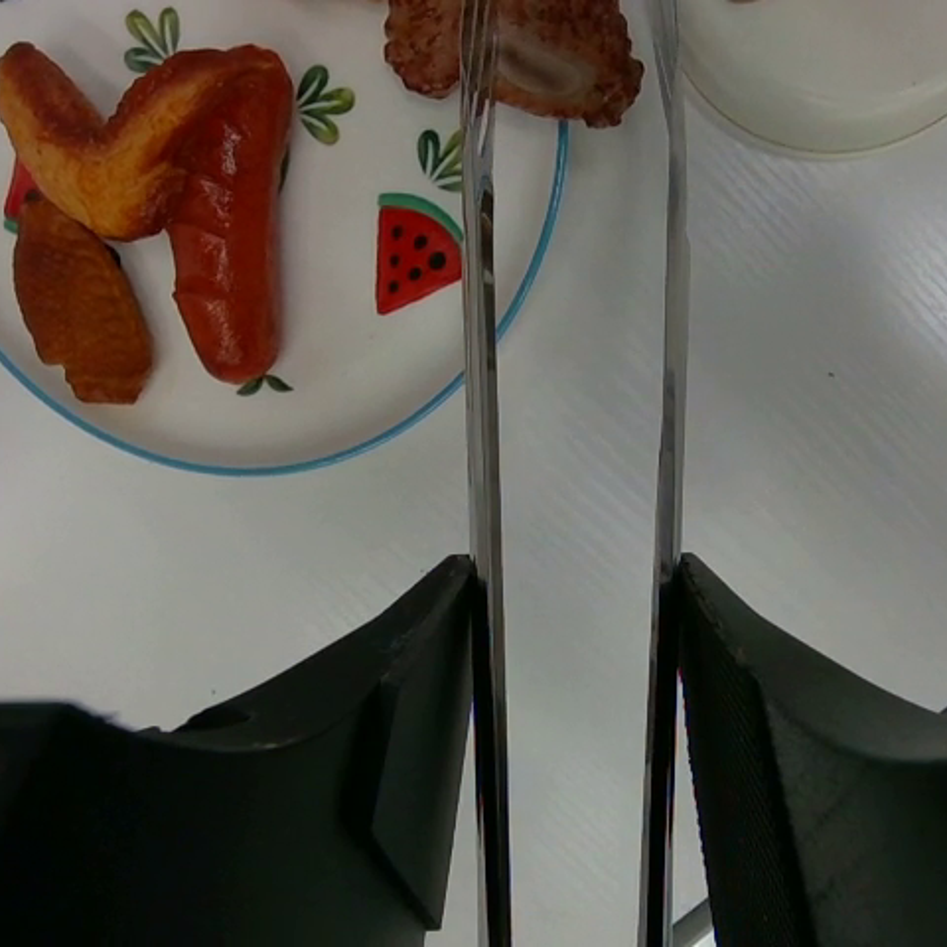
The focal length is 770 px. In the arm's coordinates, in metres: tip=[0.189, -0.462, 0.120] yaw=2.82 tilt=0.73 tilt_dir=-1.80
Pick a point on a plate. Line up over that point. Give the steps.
Plate: pixel (356, 375)
Spot straight below the gripper: (602, 487)
Gap right in the image ≈ -0.078 m
Gap up in the image ≈ 0.037 m
Image right, in the arm's axes = (cos(yaw), sin(yaw)) = (cos(2.82), sin(2.82)) = (-0.949, 0.316)
Image up, in the arm's axes = (-sin(yaw), cos(yaw)) = (-0.316, -0.949)
Move = gap right × image right + gap up × image up = -0.078 × (-0.949, 0.316) + 0.037 × (-0.316, -0.949) = (0.062, -0.060) m
New position = tip + move = (0.189, -0.462) + (0.062, -0.060) = (0.251, -0.522) m
Length of the move = √(0.062² + (-0.060)²) = 0.086 m
Lined up to begin with (within 0.02 m)? 0.086 ≥ 0.02, so no
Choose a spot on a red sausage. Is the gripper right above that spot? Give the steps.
Red sausage: pixel (225, 221)
Spot straight below the gripper: (602, 487)
Gap right in the image ≈ -0.104 m
Gap up in the image ≈ 0.080 m
Image right, in the arm's axes = (cos(yaw), sin(yaw)) = (cos(2.82), sin(2.82)) = (-0.949, 0.316)
Image up, in the arm's axes = (-sin(yaw), cos(yaw)) = (-0.316, -0.949)
Move = gap right × image right + gap up × image up = -0.104 × (-0.949, 0.316) + 0.080 × (-0.316, -0.949) = (0.073, -0.109) m
New position = tip + move = (0.189, -0.462) + (0.073, -0.109) = (0.262, -0.571) m
Length of the move = √(0.073² + (-0.109)²) = 0.131 m
Lined up (within 0.02 m)? 0.131 ≥ 0.02, so no
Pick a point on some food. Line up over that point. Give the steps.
Food: pixel (79, 310)
Spot straight below the gripper: (602, 487)
Gap right in the image ≈ -0.159 m
Gap up in the image ≈ 0.058 m
Image right, in the arm's axes = (cos(yaw), sin(yaw)) = (cos(2.82), sin(2.82)) = (-0.949, 0.316)
Image up, in the arm's axes = (-sin(yaw), cos(yaw)) = (-0.316, -0.949)
Move = gap right × image right + gap up × image up = -0.159 × (-0.949, 0.316) + 0.058 × (-0.316, -0.949) = (0.133, -0.105) m
New position = tip + move = (0.189, -0.462) + (0.133, -0.105) = (0.322, -0.567) m
Length of the move = √(0.133² + (-0.105)²) = 0.169 m
Lined up to begin with (within 0.02 m)? 0.169 ≥ 0.02, so no
